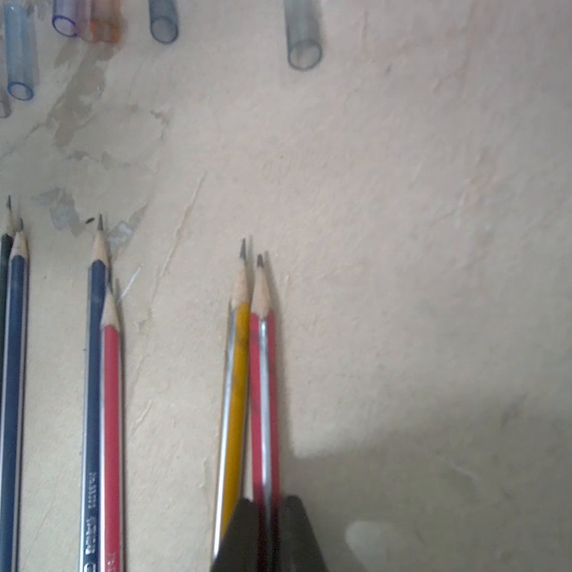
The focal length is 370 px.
| the red-striped pencil at 261,319 position wrt fingertips (metres; count right and up and forward as positive) | [+0.00, +0.04, +0.03] |
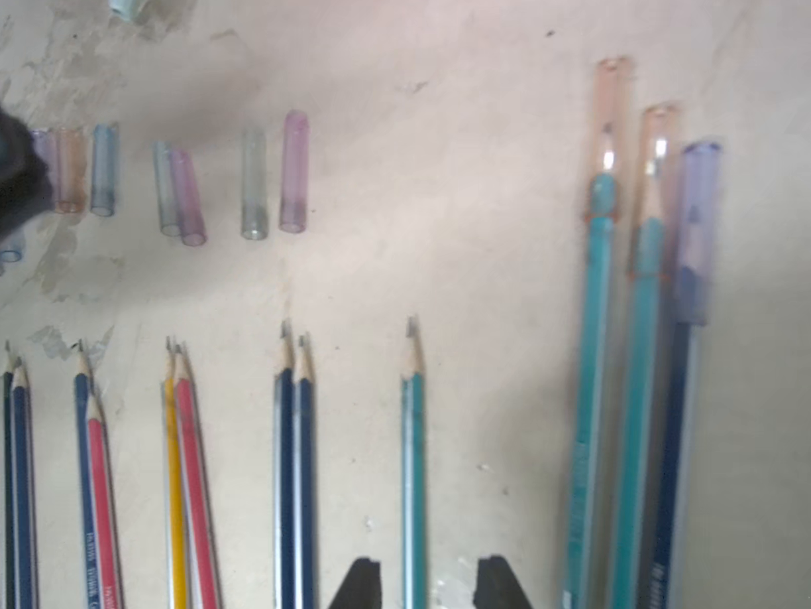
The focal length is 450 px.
| the teal pencil at 615,67 position wrt fingertips (metres; positive means right and up and forward) | [+0.06, +0.10, +0.10] |
